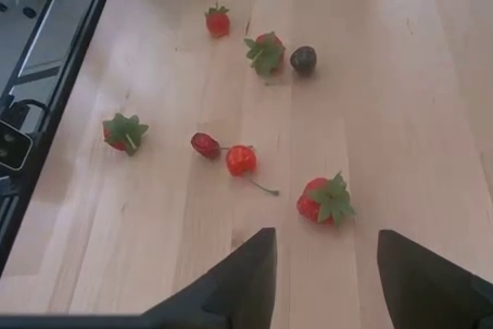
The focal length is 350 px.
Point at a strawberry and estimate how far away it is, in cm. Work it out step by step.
Position in the image: (324, 206)
Edges: (298, 210), (349, 194)
Apparent span = √((349 − 298)² + (210 − 194)²) = 53 px
Real span ≈ 3.8 cm
Depth = focal length × real span / apparent span = 350 × 3.8 / 53 = 25.1 cm
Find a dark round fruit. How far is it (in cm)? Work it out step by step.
Position in the image: (302, 60)
Edges: (303, 47), (303, 74)
Apparent span = 74 − 47 = 27 px
Real span ≈ 2.3 cm
Depth = focal length × real span / apparent span = 350 × 2.3 / 27 = 29.8 cm
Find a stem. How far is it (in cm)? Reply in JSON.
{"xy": [270, 191], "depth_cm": 28.2}
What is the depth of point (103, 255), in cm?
30.0
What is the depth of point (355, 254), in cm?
24.2
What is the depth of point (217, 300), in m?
0.06
